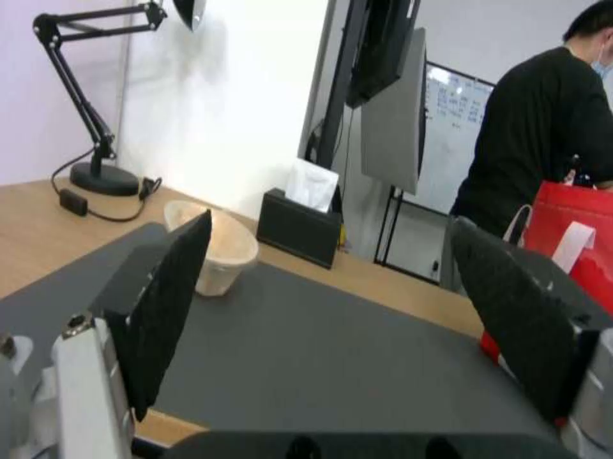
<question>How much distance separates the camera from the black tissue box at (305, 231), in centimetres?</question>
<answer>75.0</answer>
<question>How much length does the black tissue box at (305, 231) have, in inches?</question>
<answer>7.6</answer>
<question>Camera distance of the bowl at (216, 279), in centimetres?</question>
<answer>44.9</answer>
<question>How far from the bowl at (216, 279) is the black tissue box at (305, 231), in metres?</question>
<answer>0.332</answer>
